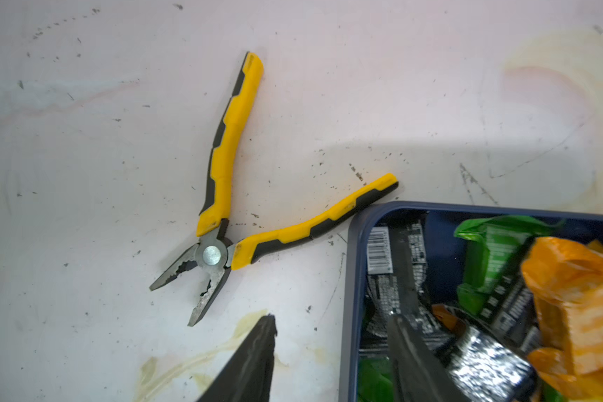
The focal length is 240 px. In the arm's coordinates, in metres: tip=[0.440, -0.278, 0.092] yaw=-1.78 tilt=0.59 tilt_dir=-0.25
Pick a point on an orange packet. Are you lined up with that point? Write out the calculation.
Orange packet: pixel (574, 277)
Spot straight below the gripper: (329, 283)
Offset right in the image ~ 0.138 m
Offset up in the image ~ 0.010 m
Image right, in the arm's axes = (cos(yaw), sin(yaw)) = (cos(-1.78), sin(-1.78)) = (-0.208, -0.978)
Image up, in the arm's axes = (-sin(yaw), cos(yaw)) = (0.978, -0.208)
Move = offset right * image right + offset up * image up = 0.138 * (-0.208, -0.978) + 0.010 * (0.978, -0.208) = (-0.019, -0.137) m
Goal = tip + move = (0.440, -0.278) + (-0.019, -0.137) = (0.421, -0.415) m
Distance to move = sqrt((-0.019)**2 + (-0.137)**2) = 0.138 m
Lined up (within 0.02 m)? 0.138 >= 0.02, so no
